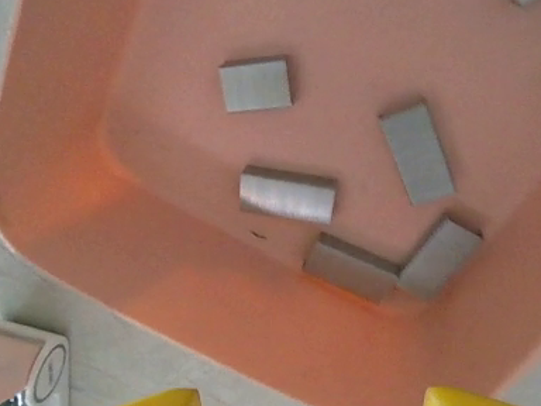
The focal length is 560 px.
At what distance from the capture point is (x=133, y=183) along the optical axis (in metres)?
0.17

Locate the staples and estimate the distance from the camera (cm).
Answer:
[419,151], 14.3 cm

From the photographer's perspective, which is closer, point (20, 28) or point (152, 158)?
point (20, 28)

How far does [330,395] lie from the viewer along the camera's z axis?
144 millimetres

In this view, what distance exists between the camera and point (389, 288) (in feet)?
0.54

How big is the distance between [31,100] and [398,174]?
94 mm

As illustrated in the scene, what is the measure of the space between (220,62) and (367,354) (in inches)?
3.60

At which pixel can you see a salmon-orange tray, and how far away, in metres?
(69,54), 0.131 metres

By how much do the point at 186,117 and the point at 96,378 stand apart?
0.12 meters

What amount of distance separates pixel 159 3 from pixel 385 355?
115 mm

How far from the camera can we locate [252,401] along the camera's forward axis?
208mm

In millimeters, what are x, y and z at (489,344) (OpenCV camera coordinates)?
(55, 35, 135)

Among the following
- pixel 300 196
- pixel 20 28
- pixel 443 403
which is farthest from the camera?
pixel 300 196

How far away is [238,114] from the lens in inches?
6.02

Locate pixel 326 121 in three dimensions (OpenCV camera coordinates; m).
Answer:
(0.015, -0.022, 0.149)

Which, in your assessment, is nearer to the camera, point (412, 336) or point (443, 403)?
point (443, 403)

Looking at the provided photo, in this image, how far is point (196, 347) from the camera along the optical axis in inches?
5.51

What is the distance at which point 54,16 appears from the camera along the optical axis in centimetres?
11.7

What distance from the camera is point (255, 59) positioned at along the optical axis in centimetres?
14.3
